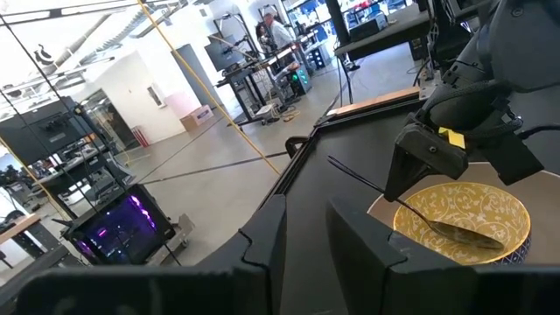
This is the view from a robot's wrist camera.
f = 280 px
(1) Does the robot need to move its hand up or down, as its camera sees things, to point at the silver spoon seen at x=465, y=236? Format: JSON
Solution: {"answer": "down"}
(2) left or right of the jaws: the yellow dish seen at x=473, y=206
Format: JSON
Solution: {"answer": "right"}
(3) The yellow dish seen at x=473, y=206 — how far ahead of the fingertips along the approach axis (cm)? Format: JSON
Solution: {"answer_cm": 17.9}
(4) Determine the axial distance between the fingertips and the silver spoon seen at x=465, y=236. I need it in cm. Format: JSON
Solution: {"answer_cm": 15.6}
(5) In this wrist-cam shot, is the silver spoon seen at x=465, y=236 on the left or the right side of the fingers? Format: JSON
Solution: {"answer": "right"}
